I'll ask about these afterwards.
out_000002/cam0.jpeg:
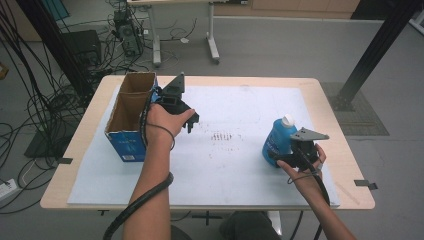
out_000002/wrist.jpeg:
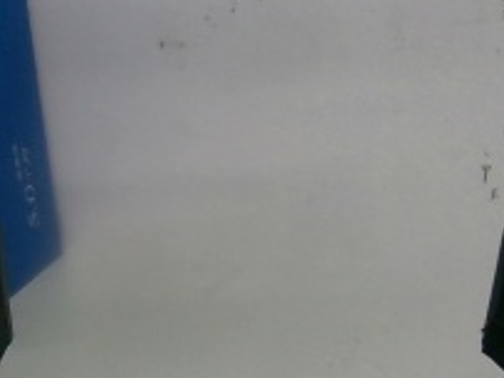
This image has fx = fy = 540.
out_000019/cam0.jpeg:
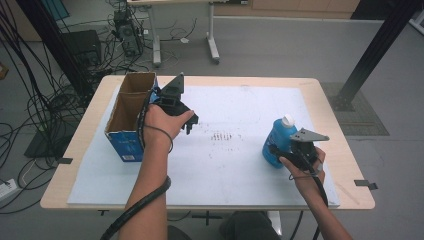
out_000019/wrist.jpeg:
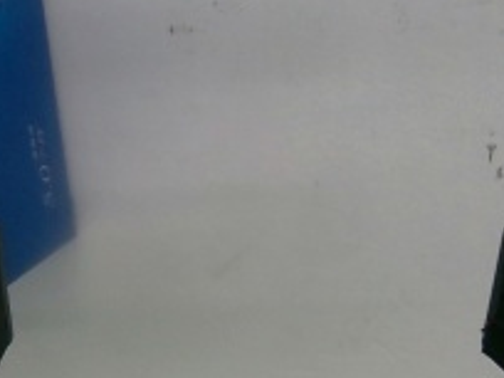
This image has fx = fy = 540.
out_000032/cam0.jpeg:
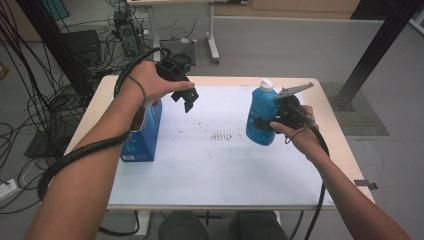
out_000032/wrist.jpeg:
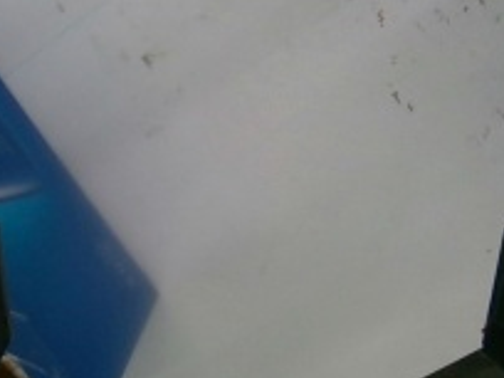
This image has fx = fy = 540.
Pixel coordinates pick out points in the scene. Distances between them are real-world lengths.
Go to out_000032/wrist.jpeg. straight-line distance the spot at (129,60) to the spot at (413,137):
17.0 cm
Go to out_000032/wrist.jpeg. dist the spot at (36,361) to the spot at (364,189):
21.4 cm
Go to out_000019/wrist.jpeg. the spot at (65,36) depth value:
22.6 cm
